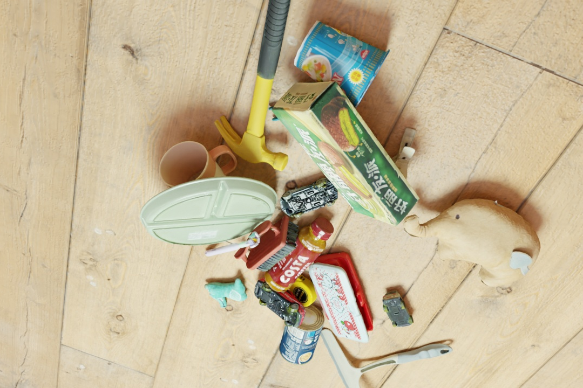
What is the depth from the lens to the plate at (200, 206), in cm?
83.5
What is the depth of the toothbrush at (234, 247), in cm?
91.6
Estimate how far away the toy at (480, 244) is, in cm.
82.1
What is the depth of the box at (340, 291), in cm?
96.2
